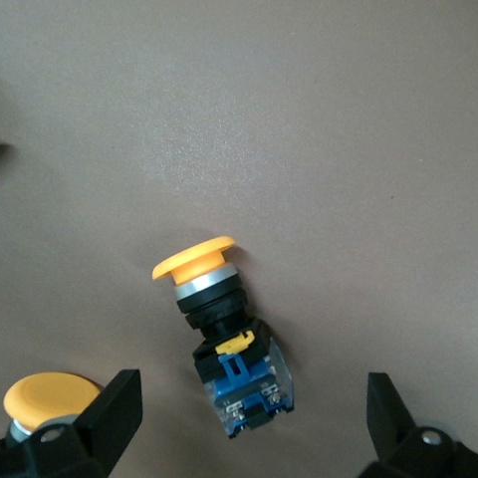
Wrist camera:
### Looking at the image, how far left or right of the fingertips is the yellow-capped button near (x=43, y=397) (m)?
Left 0.093 meters.

